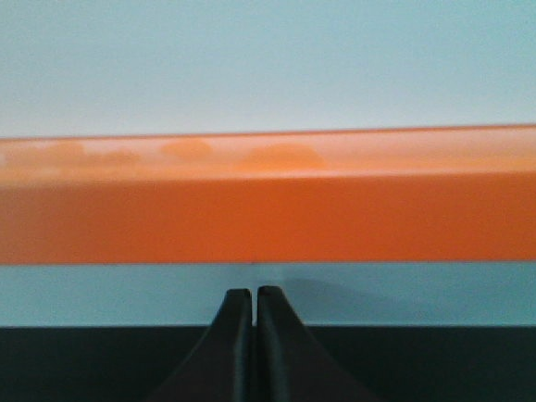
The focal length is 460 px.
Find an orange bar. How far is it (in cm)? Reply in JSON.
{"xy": [436, 194], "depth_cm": 9.0}
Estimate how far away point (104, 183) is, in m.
0.096
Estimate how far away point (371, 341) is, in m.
0.141
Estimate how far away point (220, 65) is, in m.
0.101
